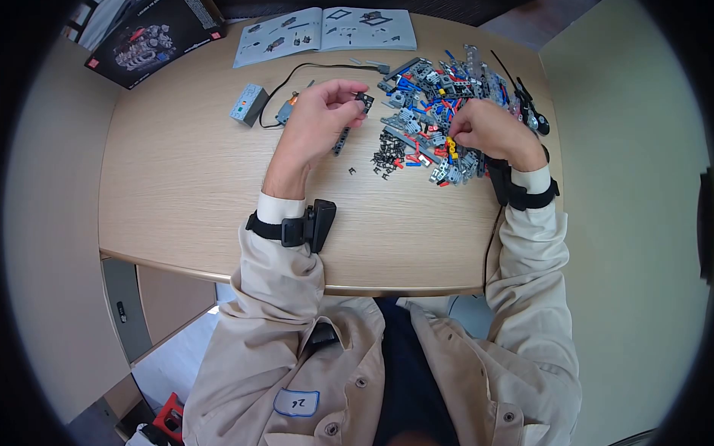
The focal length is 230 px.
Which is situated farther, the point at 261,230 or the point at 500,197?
the point at 500,197

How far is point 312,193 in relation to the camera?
13.73 inches

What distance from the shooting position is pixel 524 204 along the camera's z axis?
0.240 metres

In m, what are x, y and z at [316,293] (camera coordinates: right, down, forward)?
(-0.061, 0.107, 0.340)

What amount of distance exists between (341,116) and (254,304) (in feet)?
0.792

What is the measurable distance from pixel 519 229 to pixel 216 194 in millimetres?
468

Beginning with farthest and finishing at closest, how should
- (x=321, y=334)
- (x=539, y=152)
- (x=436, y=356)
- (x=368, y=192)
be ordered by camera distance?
(x=368, y=192)
(x=321, y=334)
(x=436, y=356)
(x=539, y=152)

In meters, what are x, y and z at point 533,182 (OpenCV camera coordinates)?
(0.206, -0.048, 0.213)

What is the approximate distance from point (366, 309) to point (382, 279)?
8.4 centimetres

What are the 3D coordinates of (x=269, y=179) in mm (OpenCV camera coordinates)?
(-95, -48, 237)

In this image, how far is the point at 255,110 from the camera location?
1.088 ft

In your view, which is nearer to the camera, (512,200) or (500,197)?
(512,200)

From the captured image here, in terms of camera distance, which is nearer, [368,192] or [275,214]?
[275,214]

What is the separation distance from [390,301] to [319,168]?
33.2cm

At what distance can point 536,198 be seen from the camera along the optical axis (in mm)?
221

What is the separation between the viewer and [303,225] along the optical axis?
0.895ft

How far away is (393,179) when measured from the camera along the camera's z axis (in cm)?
34.6

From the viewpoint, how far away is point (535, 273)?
0.842 feet

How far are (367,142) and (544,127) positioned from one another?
37.8cm

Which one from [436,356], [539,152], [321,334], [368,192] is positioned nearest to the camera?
[539,152]

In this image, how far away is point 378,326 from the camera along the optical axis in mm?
328

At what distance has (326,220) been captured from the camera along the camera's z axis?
0.307m

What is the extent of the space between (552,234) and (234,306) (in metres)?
0.458
